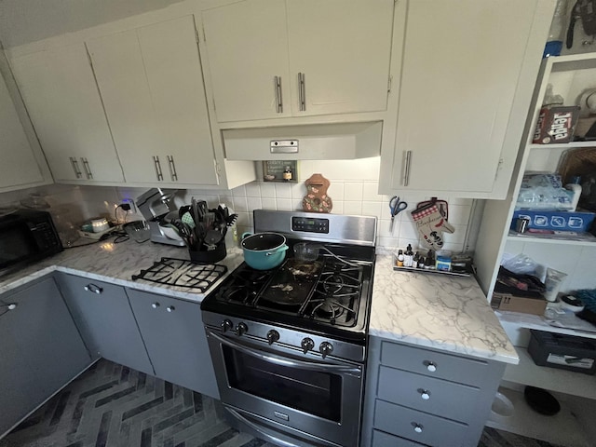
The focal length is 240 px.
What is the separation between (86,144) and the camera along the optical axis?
1.49 m

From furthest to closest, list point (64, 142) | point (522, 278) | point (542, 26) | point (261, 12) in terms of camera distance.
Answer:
1. point (64, 142)
2. point (522, 278)
3. point (261, 12)
4. point (542, 26)

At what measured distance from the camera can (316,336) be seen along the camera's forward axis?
36.8 inches

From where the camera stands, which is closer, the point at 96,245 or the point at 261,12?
the point at 261,12

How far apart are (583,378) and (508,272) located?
68 cm

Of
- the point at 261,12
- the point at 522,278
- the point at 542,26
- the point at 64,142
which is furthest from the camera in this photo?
the point at 64,142

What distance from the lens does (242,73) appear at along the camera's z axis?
1052 mm

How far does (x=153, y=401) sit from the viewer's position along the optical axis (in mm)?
1630

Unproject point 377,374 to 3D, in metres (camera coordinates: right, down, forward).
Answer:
(0.34, 0.64, 1.01)

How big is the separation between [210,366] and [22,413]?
1.27 m

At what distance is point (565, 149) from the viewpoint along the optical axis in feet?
3.45

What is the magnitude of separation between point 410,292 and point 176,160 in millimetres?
1390

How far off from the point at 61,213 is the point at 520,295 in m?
3.06

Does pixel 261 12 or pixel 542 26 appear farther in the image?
pixel 261 12

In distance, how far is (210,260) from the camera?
4.72 ft

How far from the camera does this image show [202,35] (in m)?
1.06

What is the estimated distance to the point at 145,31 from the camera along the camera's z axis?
3.70ft

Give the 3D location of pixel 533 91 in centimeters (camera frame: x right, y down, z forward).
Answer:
(82, -46, 83)

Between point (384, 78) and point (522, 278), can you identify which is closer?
point (384, 78)

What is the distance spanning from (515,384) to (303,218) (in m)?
1.66

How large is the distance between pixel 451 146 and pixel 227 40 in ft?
3.37

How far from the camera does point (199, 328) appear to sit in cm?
128

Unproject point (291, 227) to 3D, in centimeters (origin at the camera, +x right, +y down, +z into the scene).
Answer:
(-4, 3, 151)
